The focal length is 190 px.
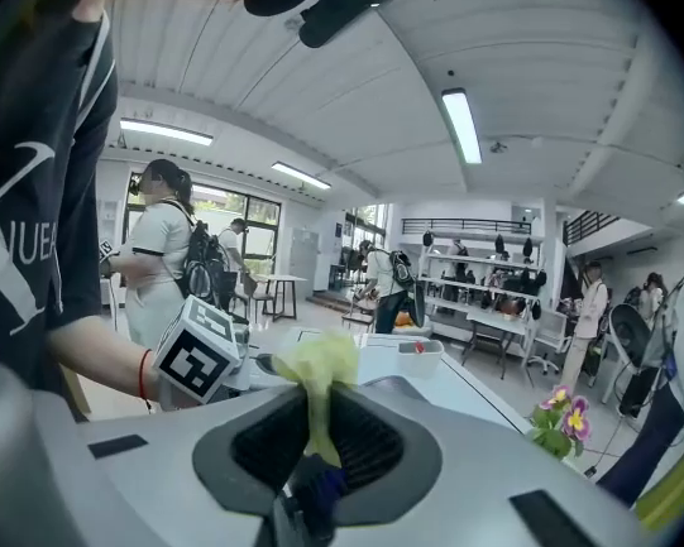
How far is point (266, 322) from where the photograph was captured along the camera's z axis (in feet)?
9.434

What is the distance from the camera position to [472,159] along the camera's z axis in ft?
6.168

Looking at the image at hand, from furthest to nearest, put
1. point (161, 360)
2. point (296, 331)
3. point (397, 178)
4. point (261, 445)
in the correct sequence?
point (397, 178), point (296, 331), point (161, 360), point (261, 445)

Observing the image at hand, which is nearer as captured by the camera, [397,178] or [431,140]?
[431,140]

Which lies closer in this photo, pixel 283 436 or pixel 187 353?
pixel 283 436

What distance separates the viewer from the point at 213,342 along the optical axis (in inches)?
5.36

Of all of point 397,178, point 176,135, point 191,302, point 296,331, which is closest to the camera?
point 191,302

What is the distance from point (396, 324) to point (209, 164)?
4.506 meters

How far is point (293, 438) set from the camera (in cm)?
7.6

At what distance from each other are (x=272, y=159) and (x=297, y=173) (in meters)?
0.719

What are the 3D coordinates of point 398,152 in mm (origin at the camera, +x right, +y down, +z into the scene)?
(858, -1788, 2567)

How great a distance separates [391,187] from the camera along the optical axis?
3.892 meters

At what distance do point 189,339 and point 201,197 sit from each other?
446.8 cm

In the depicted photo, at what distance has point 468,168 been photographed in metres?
2.590

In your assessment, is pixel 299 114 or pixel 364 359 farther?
pixel 299 114

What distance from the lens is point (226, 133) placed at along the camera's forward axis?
7.118ft

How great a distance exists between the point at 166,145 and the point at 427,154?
4170 millimetres

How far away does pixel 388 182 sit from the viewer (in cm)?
366.5

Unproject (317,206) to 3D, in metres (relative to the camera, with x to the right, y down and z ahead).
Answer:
(-0.611, -1.780, 4.904)

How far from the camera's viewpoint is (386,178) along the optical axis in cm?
351.3

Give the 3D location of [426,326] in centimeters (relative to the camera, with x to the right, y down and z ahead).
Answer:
(127.8, 77.2, 269.0)

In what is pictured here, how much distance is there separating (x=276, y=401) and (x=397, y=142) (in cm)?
303.4

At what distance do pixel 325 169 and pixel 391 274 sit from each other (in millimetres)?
2265
